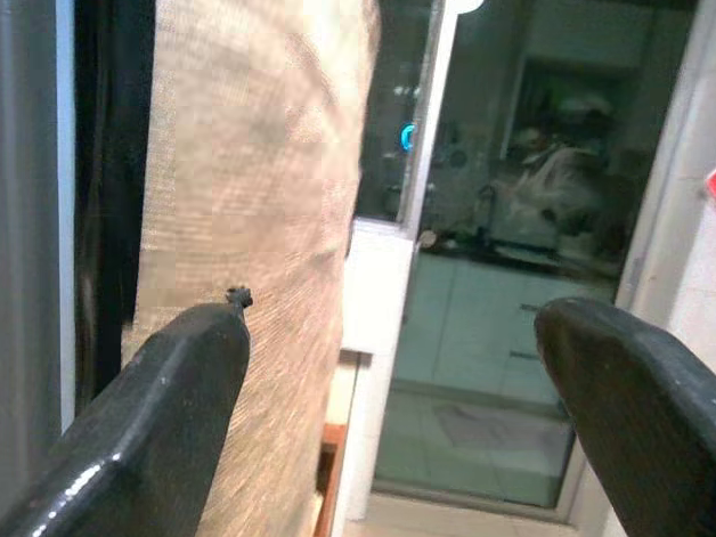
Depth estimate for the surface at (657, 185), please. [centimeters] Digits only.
110.3
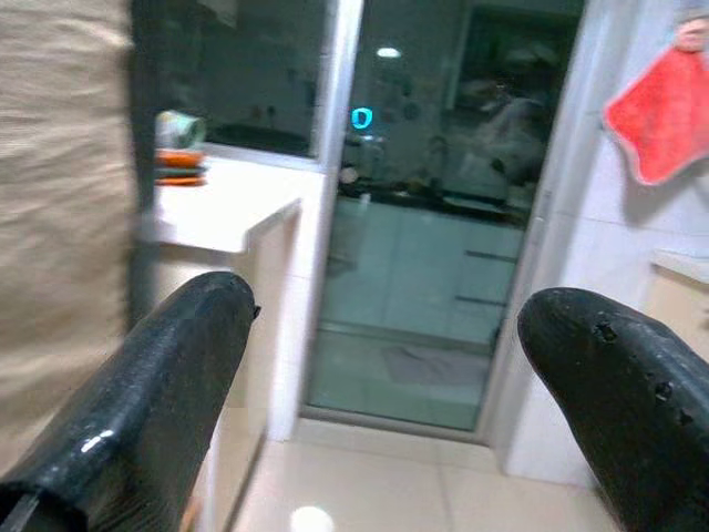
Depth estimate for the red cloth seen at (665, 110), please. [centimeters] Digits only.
93.9
